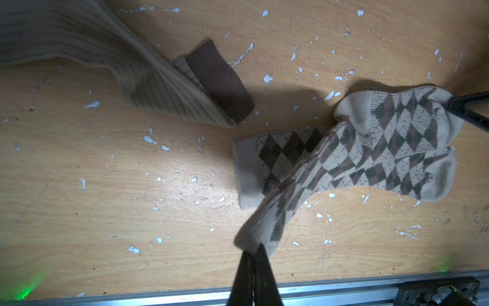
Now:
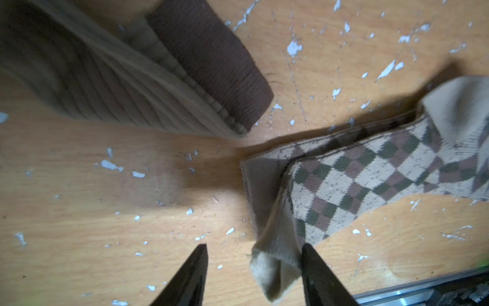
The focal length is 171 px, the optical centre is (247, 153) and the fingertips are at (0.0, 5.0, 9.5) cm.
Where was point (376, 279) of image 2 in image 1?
[341, 267]
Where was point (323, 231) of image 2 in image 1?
[293, 209]
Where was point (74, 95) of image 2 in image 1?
[141, 94]
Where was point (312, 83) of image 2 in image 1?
[280, 100]
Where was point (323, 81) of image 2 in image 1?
[287, 99]
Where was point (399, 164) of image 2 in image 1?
[350, 149]
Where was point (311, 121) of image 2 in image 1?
[279, 124]
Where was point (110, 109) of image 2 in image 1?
[159, 103]
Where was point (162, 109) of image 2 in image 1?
[189, 105]
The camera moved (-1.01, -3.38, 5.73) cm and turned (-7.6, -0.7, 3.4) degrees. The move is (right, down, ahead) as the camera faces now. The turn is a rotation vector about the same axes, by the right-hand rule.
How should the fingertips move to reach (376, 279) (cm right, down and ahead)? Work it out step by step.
In image 1: (341, 267)
Lens distortion: small
Corrected for the turn = (341, 267) rotated by (7.6, 0.7, -3.4) degrees = (342, 232)
Shift in y = 232 - 279 = -47 px
Pixels from centre = 232 - 153 = 79 px
Depth = (focal length * move down - pixels from centre * move ahead) / shift = (171 * (-3.38) - 79 * 5.73) / (-47) = (-577.98 - 452.67) / (-47) = -1030.65 / (-47) = 21.9 cm
Right of the camera: about 16.5 cm
Down from the camera: about 15.1 cm
From the fingertips = (right, down, depth) - fingertips = (16.5, 15.1, 21.9) - (0.0, 5.0, 9.5) = (16.5, 10.1, 12.4) cm
Would closing now pinch that exact spot? no
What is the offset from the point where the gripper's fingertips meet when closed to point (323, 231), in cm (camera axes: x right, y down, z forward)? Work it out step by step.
In image 1: (293, 209)
Lens distortion: small
Corrected for the turn = (293, 209) rotated by (7.6, 0.7, -3.4) degrees = (296, 182)
Shift in y = 182 - 231 = -49 px
Pixels from centre = 182 - 153 = 29 px
Depth = (focal length * move down - pixels from centre * move ahead) / shift = (171 * (-3.38) - 29 * 5.73) / (-49) = (-577.98 - 166.17) / (-49) = -744.15 / (-49) = 15.2 cm
Right of the camera: about 6.7 cm
Down from the camera: about 6.4 cm
From the fingertips = (right, down, depth) - fingertips = (6.7, 6.4, 15.2) - (0.0, 5.0, 9.5) = (6.7, 1.4, 5.7) cm
Would closing now pinch that exact spot? no
